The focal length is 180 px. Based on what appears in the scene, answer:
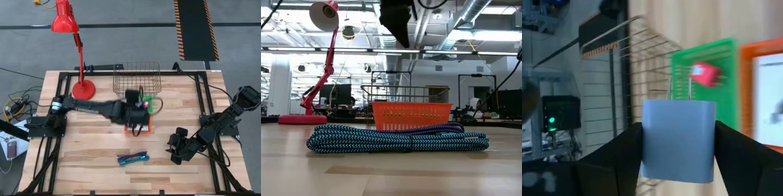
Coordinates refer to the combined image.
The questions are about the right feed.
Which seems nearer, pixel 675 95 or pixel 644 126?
pixel 644 126

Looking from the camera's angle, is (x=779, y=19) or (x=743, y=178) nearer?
(x=743, y=178)

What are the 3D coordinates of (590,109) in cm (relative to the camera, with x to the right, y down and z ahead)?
(-87.3, 16.7, 255.6)

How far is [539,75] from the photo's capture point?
9.187ft

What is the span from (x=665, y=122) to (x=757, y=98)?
18.6 centimetres

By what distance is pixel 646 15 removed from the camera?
0.429m

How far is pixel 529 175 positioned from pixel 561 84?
3489 millimetres

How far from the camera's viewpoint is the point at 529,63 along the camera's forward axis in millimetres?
4479

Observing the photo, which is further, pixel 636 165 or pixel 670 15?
pixel 670 15

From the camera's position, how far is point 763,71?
219 mm

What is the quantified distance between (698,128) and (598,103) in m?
2.440

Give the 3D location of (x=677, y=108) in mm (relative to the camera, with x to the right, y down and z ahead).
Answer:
(14, 6, 95)

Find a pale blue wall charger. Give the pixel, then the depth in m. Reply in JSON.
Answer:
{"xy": [678, 141], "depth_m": 0.094}

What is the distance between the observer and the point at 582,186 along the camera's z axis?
41 millimetres

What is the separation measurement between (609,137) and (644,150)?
2.254m

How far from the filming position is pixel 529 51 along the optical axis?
14.417 feet

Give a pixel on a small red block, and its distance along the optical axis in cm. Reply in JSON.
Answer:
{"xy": [706, 73], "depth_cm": 28.0}

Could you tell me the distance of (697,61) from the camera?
29.5cm

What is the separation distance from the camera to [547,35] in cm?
379.0
